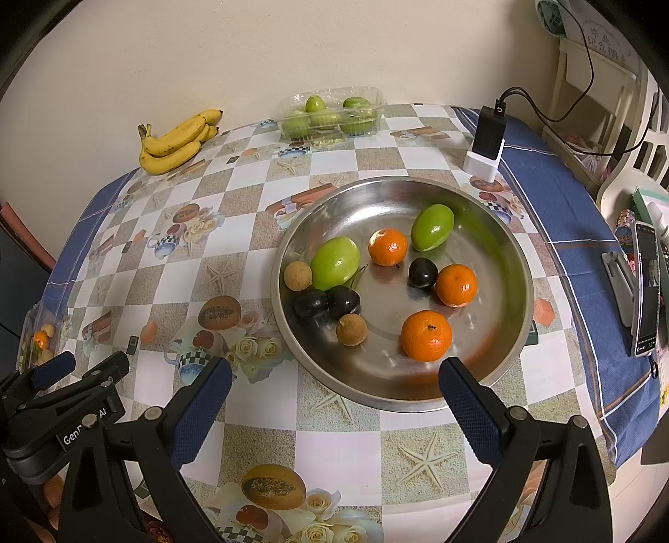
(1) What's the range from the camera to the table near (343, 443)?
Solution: Its depth is about 170 mm.
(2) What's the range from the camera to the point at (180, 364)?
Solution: Its depth is about 219 mm.
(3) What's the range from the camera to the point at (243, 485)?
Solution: Its depth is about 153 mm.
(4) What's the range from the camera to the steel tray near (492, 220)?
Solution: Its depth is about 218 mm.
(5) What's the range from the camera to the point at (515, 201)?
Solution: Its depth is about 263 mm.
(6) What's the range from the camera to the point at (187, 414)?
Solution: Its depth is about 66 mm.
